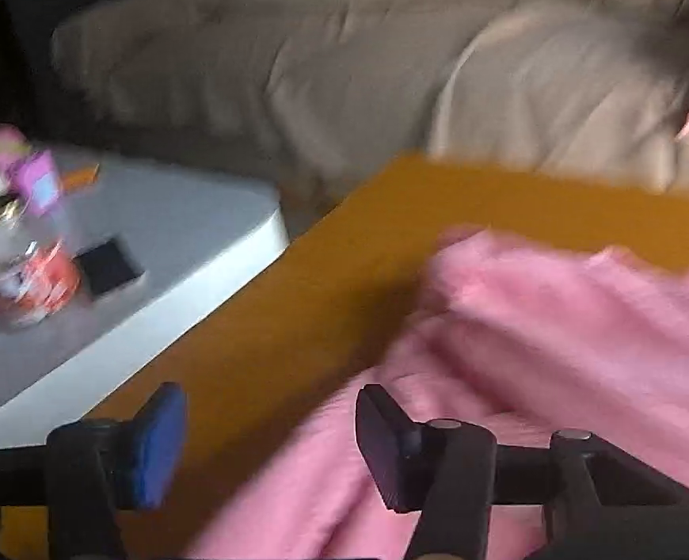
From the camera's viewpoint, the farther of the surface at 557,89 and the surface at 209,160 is the surface at 209,160.
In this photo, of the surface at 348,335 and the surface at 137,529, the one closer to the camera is the surface at 137,529.
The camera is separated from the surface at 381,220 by 459 millimeters.
